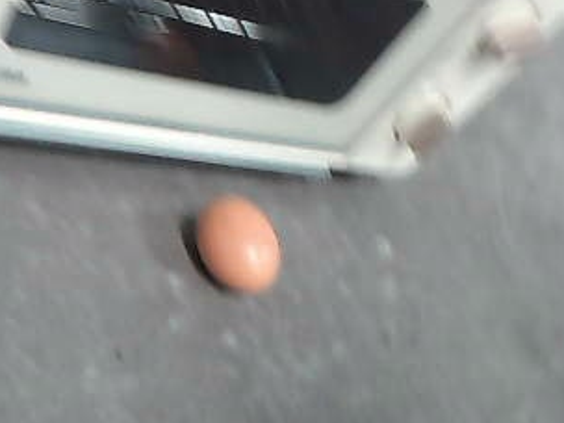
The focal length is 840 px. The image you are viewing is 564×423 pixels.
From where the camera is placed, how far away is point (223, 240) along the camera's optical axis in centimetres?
46.6

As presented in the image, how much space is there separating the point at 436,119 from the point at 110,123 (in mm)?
216

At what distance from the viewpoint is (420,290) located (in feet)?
1.941

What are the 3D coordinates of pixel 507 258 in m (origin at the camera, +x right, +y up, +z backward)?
(0.176, -0.038, -0.690)

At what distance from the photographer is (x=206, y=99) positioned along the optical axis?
48.4cm

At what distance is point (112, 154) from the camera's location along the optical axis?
0.504m

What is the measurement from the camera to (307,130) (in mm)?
544

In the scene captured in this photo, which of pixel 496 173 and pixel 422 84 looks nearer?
pixel 422 84

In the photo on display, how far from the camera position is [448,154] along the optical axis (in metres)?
0.753

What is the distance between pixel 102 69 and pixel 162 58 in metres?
0.032

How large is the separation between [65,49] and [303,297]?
0.206 metres

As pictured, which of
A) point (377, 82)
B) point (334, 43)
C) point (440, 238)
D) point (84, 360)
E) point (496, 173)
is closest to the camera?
point (84, 360)

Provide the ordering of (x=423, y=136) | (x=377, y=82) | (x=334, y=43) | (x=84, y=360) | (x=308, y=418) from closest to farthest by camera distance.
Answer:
(x=84, y=360) → (x=308, y=418) → (x=334, y=43) → (x=377, y=82) → (x=423, y=136)

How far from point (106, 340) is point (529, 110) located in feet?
2.117

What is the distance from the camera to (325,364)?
0.489 meters

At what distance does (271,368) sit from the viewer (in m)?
0.461

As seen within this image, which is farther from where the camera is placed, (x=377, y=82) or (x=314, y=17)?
(x=377, y=82)

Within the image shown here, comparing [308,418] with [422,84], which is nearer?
[308,418]

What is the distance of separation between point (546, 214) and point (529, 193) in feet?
0.076

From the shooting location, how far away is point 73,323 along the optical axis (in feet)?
1.321

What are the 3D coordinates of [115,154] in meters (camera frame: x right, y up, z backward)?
(-0.100, 0.035, -0.505)

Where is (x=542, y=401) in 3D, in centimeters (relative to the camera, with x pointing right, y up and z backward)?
(17.5, -12.9, -58.6)

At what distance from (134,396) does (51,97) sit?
16.0 centimetres
